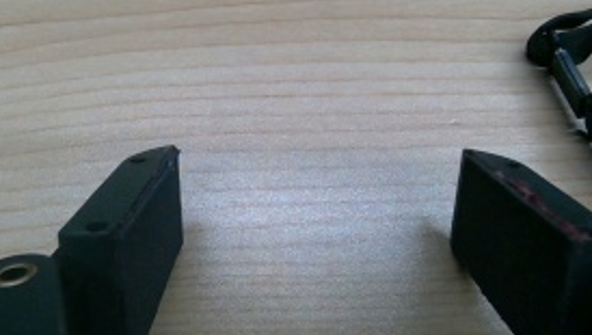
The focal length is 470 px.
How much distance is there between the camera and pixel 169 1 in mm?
142

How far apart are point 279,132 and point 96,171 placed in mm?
47

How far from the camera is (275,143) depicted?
0.391 ft

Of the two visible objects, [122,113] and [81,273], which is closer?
[81,273]

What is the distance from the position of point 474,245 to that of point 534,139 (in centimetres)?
5.1

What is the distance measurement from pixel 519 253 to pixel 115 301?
61mm

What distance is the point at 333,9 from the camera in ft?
0.470

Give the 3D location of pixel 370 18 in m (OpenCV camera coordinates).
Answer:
(0.022, -0.045, 0.142)

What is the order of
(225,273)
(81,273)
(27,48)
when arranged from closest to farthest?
1. (81,273)
2. (225,273)
3. (27,48)

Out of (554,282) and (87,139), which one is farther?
(87,139)

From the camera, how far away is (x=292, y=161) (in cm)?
11.7

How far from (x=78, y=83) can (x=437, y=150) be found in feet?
0.319

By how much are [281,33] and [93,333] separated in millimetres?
99

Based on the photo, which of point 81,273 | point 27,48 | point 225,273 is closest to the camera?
point 81,273

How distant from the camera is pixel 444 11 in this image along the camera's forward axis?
14.5 cm

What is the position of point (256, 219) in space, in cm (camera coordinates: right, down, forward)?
(-0.9, 1.2, 10.9)

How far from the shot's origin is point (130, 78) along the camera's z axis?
0.127 m

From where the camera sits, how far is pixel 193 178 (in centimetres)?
11.3

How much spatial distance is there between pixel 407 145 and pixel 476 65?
3.6 cm

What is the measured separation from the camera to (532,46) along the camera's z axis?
0.438 feet

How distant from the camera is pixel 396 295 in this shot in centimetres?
10.3

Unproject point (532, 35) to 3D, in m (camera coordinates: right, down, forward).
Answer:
(0.067, -0.037, 0.134)
